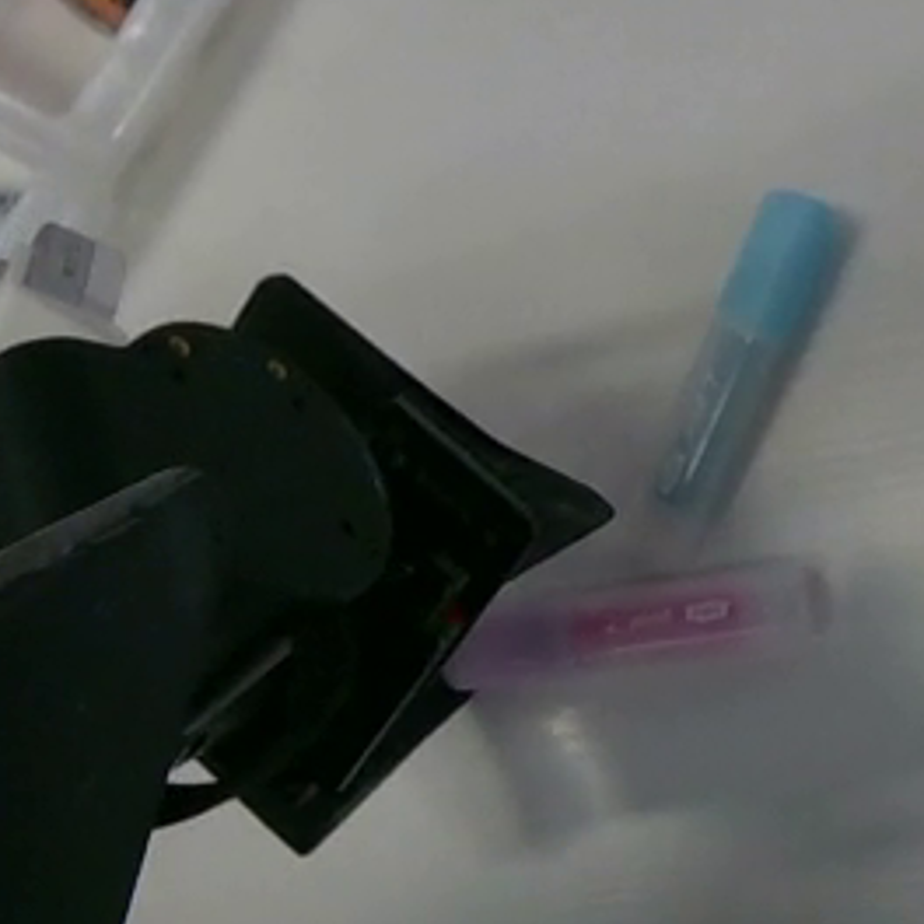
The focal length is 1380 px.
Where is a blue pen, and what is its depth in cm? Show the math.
Location: (775, 288)
Edge pixels: (676, 511), (814, 201)
Span in the image = √((814 - 676)² + (511 - 201)²) = 339 px
Real span ≈ 10.1 cm
Depth = focal length · real span / span in the image = 1380 · 10.1 / 339 = 41.1 cm
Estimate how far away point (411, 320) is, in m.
0.483
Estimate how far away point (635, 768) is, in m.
0.399
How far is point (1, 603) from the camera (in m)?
0.103
